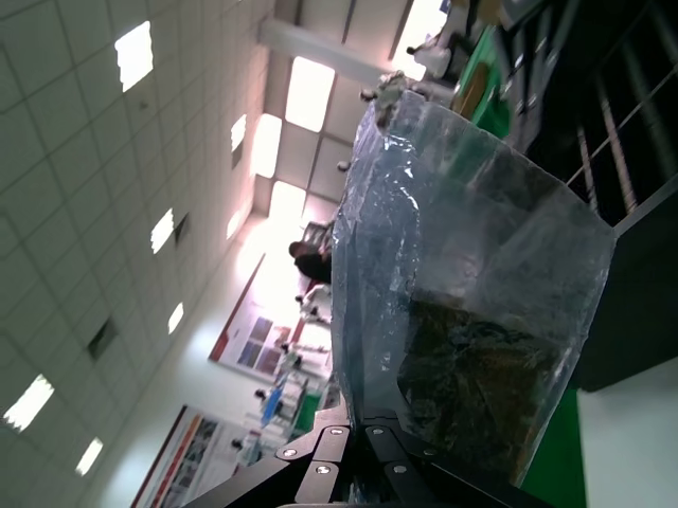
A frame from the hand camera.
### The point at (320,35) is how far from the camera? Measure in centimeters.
About 766.0 centimeters

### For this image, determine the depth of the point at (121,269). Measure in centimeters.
About 547.1 centimeters

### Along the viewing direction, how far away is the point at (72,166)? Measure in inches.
About 155.7 inches

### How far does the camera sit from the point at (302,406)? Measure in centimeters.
About 709.1 centimeters

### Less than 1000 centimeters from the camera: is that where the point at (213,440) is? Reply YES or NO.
YES

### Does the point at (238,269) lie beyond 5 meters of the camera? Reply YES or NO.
YES

